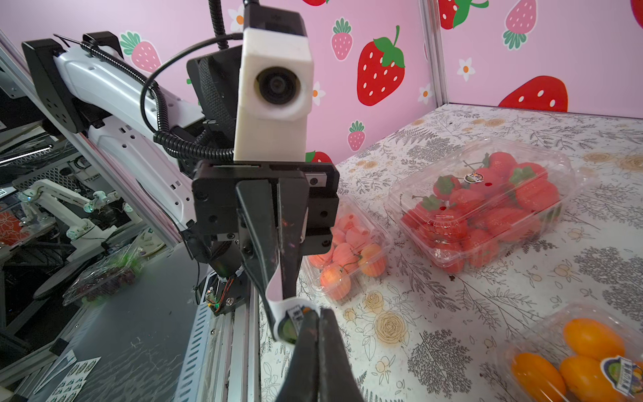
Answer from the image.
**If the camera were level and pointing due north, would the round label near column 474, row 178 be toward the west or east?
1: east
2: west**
1

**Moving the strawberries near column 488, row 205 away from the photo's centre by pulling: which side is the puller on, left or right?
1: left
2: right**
2

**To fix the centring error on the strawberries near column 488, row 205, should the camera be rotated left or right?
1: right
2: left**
1

